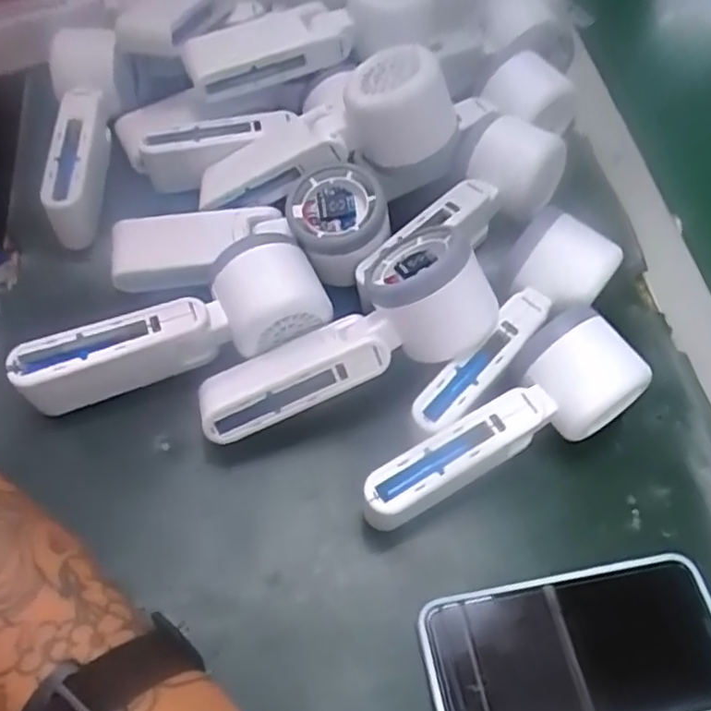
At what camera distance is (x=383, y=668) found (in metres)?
0.33

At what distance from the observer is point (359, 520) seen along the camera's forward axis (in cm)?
35.9

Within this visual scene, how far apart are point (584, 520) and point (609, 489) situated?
1.03 inches

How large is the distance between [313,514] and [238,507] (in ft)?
0.13

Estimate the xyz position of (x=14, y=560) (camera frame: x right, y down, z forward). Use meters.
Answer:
(-0.137, 0.082, 0.275)

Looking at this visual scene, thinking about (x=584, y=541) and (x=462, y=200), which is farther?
(x=462, y=200)

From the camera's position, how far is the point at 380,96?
0.39m

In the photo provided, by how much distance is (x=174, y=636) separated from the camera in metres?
0.28

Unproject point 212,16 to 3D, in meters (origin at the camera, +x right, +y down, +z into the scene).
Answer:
(-0.092, -0.219, 0.447)

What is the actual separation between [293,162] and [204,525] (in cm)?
21.3

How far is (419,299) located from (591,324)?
0.09 m

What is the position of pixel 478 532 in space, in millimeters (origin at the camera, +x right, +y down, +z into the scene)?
(63, 91, 351)

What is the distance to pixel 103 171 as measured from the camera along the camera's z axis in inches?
19.14

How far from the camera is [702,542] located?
1.190ft

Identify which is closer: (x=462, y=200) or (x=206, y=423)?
(x=206, y=423)

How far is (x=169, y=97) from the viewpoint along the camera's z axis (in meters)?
0.45

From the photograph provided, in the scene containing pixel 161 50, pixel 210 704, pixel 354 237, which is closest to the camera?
pixel 210 704

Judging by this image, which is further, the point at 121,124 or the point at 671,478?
the point at 121,124

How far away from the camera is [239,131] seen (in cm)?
43.8

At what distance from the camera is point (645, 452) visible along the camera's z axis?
387 mm

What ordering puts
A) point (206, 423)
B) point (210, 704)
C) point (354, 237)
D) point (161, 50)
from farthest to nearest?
point (161, 50), point (354, 237), point (206, 423), point (210, 704)

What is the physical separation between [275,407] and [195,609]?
108mm

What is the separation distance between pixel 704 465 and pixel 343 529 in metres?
0.20
